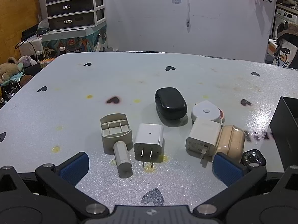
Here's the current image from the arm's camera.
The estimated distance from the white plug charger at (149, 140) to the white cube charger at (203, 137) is 79 mm.
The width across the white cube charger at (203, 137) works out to 43 mm.
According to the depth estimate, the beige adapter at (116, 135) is 285 mm from the camera.
